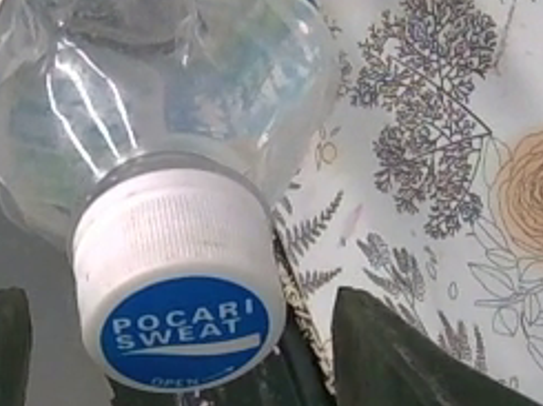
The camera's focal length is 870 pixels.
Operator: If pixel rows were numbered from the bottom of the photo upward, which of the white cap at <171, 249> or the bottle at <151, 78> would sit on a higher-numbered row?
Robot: the bottle
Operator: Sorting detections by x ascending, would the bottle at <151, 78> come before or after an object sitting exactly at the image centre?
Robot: before
